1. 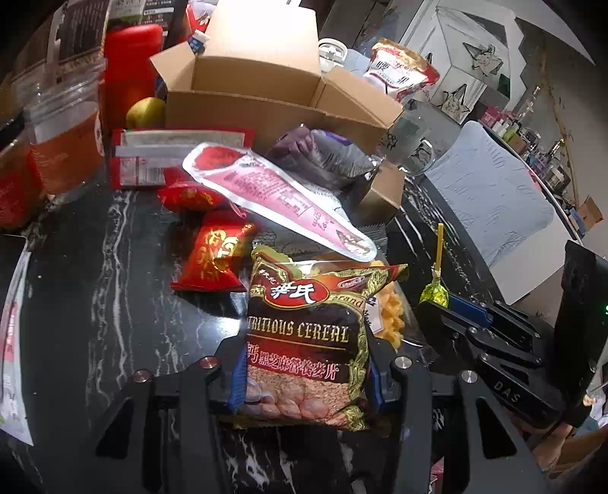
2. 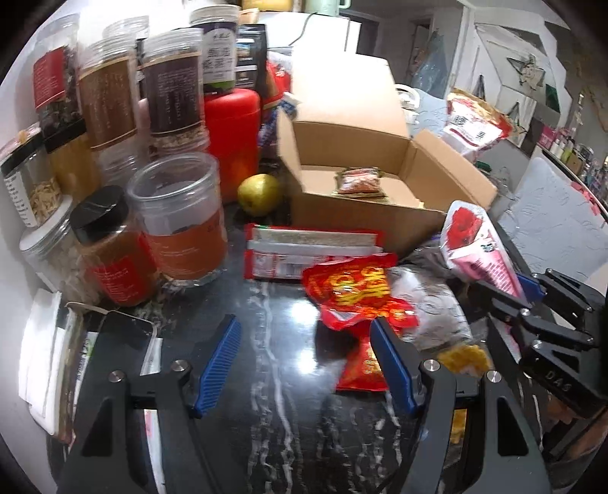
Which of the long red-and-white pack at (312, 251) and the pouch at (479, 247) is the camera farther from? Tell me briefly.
The long red-and-white pack, I'd say.

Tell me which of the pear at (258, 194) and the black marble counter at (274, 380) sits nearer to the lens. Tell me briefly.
Closer: the black marble counter

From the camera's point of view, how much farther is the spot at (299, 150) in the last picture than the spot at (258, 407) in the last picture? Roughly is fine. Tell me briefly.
Close to 23 centimetres.

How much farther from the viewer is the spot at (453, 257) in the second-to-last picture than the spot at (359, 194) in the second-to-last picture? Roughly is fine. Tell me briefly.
Looks like 5 centimetres.

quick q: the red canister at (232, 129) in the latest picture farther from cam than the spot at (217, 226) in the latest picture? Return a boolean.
True

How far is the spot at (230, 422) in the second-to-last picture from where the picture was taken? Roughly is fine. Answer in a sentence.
The camera is 10 centimetres from the spot at (230, 422) in the second-to-last picture.

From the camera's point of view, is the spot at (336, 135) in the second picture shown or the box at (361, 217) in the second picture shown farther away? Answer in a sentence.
The farther one is the spot at (336, 135) in the second picture shown.

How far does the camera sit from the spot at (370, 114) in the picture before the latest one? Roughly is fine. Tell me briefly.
Looks like 25 centimetres.

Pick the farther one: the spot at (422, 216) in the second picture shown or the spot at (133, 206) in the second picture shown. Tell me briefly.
Probably the spot at (422, 216) in the second picture shown.

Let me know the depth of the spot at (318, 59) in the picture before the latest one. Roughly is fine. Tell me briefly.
That's 33 centimetres.

